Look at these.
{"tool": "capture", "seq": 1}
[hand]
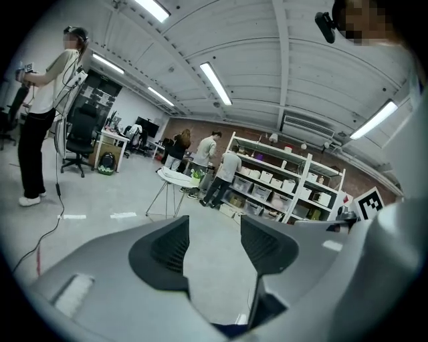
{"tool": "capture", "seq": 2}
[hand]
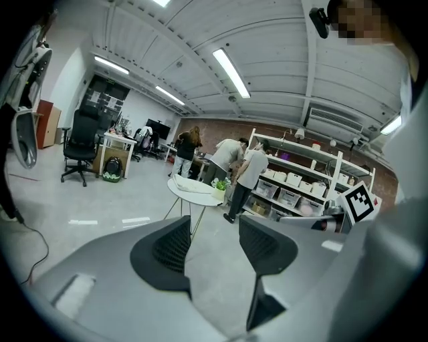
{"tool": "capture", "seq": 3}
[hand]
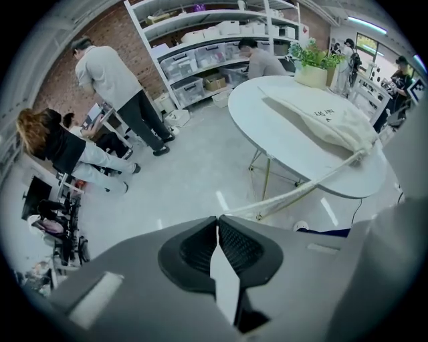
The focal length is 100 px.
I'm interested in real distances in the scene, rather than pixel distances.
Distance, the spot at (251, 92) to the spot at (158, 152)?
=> Somewhere around 4.0ft.
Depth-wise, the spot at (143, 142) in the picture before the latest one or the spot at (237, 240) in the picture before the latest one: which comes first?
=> Closer: the spot at (237, 240) in the picture before the latest one
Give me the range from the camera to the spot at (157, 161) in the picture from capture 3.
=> The spot at (157, 161) in the picture from capture 3 sits about 3.8ft away.
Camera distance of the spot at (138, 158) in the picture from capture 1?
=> Close to 11.1ft.
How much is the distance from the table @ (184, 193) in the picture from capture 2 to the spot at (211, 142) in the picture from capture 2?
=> They're about 10.8ft apart.
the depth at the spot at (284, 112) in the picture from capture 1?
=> Roughly 6.6ft from the viewpoint.
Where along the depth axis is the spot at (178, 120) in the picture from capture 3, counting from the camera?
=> Roughly 4.4ft.
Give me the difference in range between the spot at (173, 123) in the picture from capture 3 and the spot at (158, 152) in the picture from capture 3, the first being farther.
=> Around 0.8ft deeper.
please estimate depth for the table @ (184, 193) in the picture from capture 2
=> The depth is 2.2ft.
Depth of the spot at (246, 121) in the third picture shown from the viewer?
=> About 0.6ft from the camera.
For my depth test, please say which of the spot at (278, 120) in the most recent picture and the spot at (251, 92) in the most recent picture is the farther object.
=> The farther one is the spot at (251, 92) in the most recent picture.
